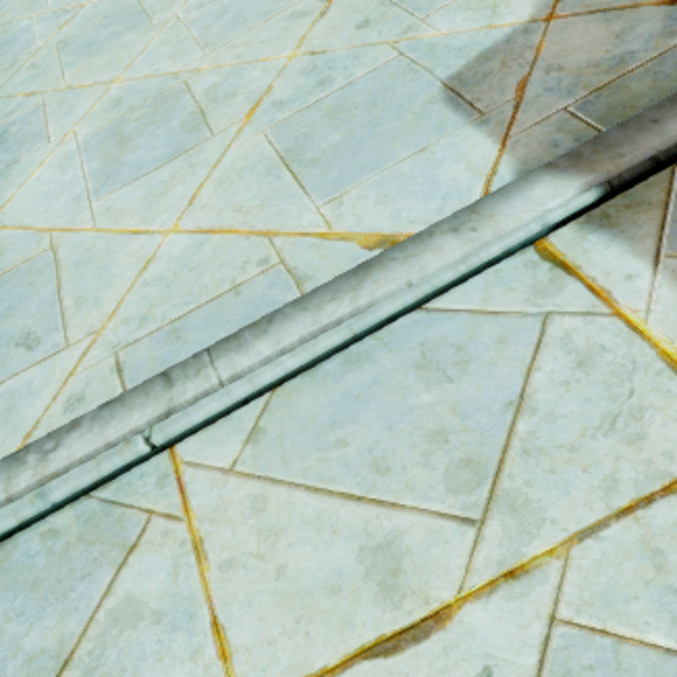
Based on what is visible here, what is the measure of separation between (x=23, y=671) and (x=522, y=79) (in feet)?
8.10

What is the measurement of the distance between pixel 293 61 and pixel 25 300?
1694mm

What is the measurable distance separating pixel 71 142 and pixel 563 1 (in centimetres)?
251

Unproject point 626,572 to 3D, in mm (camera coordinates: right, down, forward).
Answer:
(563, 460, 1337)

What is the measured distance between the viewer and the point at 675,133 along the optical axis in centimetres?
192

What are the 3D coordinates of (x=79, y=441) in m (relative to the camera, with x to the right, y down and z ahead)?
(-0.77, 0.30, 1.93)

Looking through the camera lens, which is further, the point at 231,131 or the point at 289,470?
the point at 231,131

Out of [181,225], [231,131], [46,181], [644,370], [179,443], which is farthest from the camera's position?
[46,181]

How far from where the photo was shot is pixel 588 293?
1.79 metres

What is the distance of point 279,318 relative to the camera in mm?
1978

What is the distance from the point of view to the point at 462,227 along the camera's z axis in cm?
197

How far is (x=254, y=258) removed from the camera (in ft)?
7.73

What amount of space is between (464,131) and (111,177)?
1.69 metres

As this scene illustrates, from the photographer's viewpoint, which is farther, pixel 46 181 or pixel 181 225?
pixel 46 181

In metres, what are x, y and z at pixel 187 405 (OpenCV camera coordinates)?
(-0.44, 0.19, 1.90)

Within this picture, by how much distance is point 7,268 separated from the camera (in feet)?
9.52

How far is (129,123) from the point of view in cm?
342

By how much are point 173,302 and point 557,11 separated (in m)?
1.92

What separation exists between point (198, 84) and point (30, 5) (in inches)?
130

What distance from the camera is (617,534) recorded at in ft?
4.55

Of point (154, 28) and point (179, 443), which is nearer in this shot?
point (179, 443)

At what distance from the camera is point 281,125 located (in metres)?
2.88

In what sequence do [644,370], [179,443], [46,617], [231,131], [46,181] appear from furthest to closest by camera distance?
[46,181], [231,131], [179,443], [46,617], [644,370]
